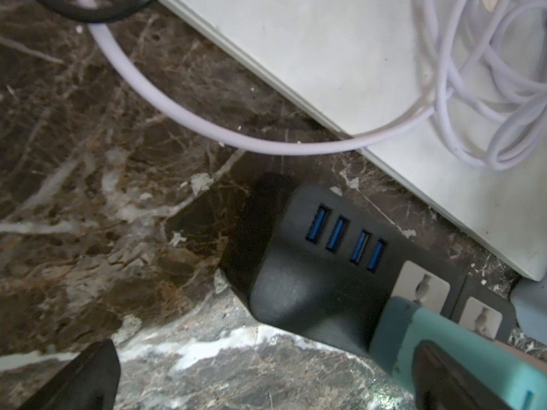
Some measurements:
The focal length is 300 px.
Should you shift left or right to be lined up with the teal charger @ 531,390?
Right
